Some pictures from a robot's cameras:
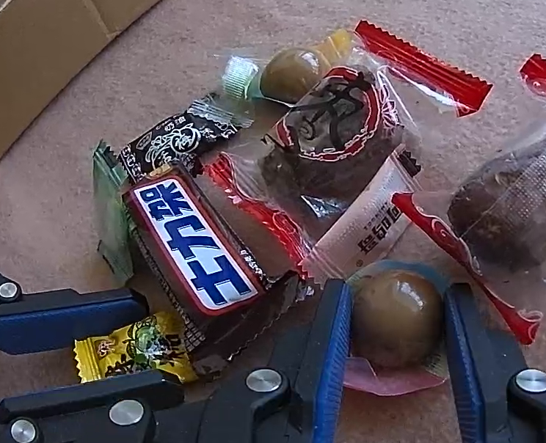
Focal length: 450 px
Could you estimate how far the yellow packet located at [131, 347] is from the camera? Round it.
about 13 cm
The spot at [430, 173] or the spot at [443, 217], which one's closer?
the spot at [443, 217]
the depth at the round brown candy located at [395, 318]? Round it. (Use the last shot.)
about 11 cm
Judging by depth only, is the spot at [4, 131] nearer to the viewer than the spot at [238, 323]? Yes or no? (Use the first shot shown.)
no
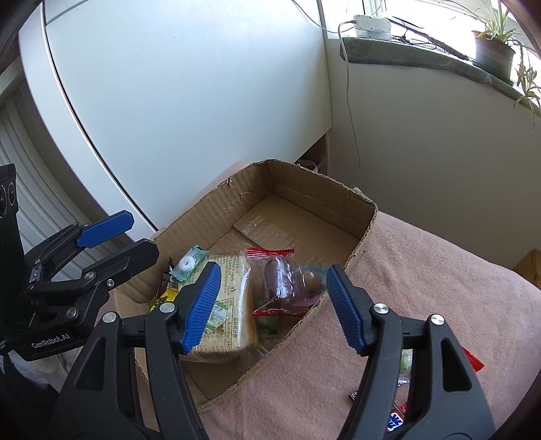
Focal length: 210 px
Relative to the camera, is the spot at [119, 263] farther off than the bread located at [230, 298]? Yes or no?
no
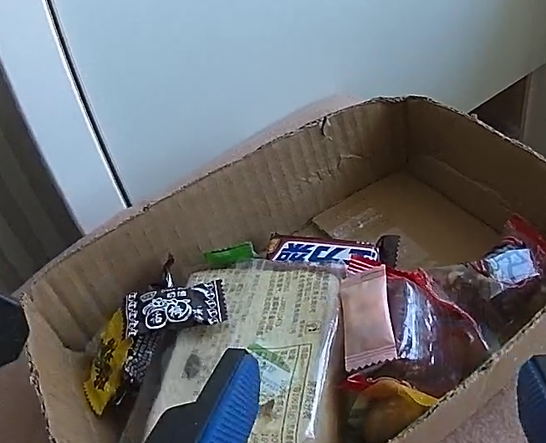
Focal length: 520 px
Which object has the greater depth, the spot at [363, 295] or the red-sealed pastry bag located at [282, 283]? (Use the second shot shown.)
the red-sealed pastry bag located at [282, 283]
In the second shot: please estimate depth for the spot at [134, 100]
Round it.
about 20 cm
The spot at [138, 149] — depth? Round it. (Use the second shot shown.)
about 24 cm
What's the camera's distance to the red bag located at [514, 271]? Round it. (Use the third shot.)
about 22 cm
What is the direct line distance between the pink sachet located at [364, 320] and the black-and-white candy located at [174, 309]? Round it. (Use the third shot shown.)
about 9 cm
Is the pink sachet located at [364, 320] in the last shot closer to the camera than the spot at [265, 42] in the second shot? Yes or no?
yes
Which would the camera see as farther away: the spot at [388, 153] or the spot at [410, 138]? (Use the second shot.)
the spot at [388, 153]
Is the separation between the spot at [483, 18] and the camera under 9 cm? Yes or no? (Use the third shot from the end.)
no
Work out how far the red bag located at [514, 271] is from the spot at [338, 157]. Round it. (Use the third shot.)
about 14 cm
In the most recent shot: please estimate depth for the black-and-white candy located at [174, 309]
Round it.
about 23 cm
